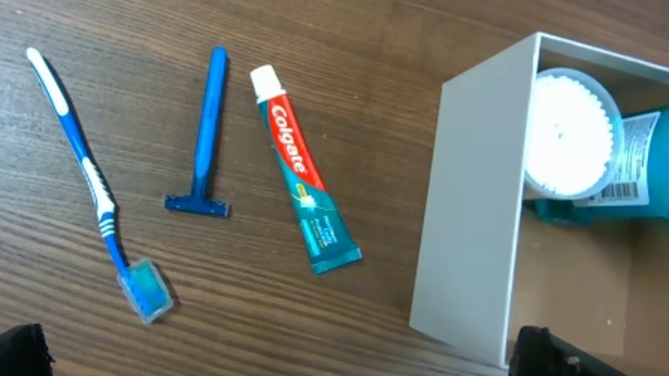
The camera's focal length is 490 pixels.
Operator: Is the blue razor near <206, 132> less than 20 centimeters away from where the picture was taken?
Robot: no
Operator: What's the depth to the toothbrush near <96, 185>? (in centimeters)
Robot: Approximately 28.9 centimeters.
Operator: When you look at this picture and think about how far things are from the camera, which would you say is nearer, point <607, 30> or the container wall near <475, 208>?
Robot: The container wall near <475, 208> is nearer the lens.
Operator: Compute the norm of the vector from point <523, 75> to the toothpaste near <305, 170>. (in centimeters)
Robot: Close to 14.1 centimeters.
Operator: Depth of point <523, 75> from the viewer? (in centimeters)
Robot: It's roughly 28.6 centimeters from the lens.
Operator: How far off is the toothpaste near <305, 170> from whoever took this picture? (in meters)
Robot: About 0.321 meters from the camera.
